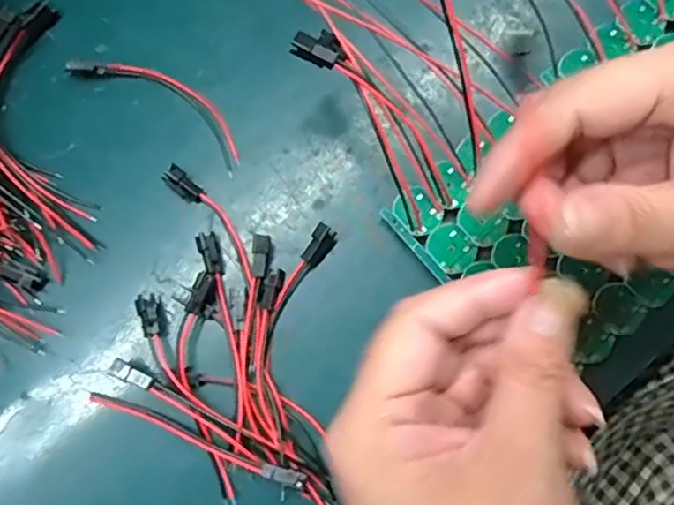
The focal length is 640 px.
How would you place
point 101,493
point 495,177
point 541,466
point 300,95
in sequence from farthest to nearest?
point 300,95
point 101,493
point 495,177
point 541,466

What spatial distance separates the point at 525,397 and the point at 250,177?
0.166m

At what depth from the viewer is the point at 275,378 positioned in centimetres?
27.7

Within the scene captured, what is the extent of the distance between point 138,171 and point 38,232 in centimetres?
5.2

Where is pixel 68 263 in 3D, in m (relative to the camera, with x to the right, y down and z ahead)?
(-0.121, 0.005, 0.288)

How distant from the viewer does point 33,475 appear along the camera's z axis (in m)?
0.272

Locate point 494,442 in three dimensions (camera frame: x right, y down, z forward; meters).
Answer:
(0.044, 0.054, 0.180)

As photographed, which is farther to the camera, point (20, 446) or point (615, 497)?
point (615, 497)

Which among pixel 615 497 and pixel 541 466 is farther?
pixel 615 497

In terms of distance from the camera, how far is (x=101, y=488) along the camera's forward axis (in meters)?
0.272

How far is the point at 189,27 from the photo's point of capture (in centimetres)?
31.0

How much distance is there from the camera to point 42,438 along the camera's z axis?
27.4cm

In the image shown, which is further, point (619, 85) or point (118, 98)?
point (118, 98)

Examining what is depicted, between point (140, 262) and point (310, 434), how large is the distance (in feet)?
0.358

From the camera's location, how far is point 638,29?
296mm

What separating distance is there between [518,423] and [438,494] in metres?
0.030

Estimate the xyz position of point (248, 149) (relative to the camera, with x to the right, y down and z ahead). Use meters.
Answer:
(-0.042, -0.048, 0.298)

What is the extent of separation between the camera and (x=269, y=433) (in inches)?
10.58

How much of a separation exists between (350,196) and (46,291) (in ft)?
0.470

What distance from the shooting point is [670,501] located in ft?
0.999

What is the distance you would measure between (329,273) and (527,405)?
12.6cm

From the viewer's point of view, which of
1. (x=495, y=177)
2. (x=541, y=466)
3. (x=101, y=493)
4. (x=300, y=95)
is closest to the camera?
(x=541, y=466)

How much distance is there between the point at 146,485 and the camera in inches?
10.70
